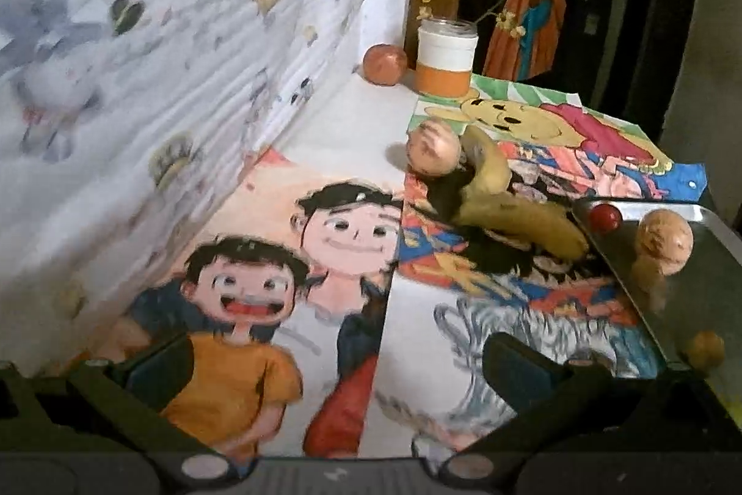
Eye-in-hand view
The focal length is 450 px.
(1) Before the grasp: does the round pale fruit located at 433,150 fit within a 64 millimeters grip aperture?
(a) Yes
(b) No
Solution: (a)
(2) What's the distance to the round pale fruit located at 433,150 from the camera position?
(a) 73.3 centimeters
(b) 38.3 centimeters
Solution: (b)
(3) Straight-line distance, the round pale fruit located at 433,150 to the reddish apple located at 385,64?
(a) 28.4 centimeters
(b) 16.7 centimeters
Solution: (a)
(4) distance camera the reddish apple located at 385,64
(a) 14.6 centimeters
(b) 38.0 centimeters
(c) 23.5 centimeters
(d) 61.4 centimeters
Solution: (d)
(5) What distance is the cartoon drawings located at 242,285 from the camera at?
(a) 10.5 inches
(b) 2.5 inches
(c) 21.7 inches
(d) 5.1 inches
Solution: (a)
